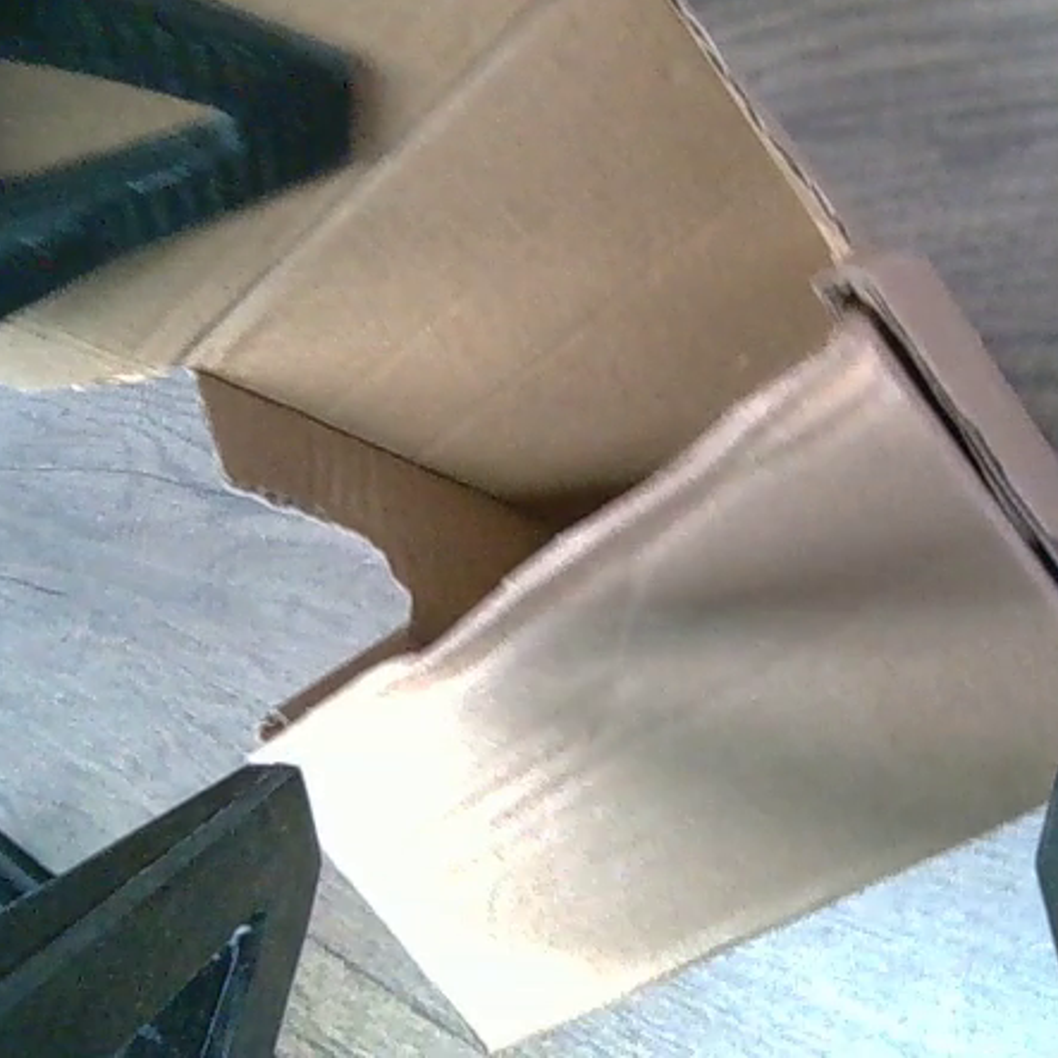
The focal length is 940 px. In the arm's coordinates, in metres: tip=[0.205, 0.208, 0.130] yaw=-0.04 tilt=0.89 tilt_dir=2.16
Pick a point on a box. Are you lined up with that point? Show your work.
Box: at (777, 614)
Going straight down, the gripper lands at: (772, 806)
Gap right in the image: about 0.007 m
Gap up in the image: about 0.021 m
Image right, in the arm's axes = (cos(yaw), sin(yaw)) = (cos(-0.04), sin(-0.04)) = (0.999, -0.040)
Image up, in the arm's axes = (-sin(yaw), cos(yaw)) = (0.040, 0.999)
Move = gap right * image right + gap up * image up = 0.007 * (0.999, -0.040) + 0.021 * (0.040, 0.999) = (0.008, 0.021) m
New position = tip + move = (0.205, 0.208) + (0.008, 0.021) = (0.213, 0.229) m
Distance to move = sqrt(0.008^2 + 0.021^2) = 0.022 m
Lined up (within 0.02 m)? 0.022 >= 0.02, so no
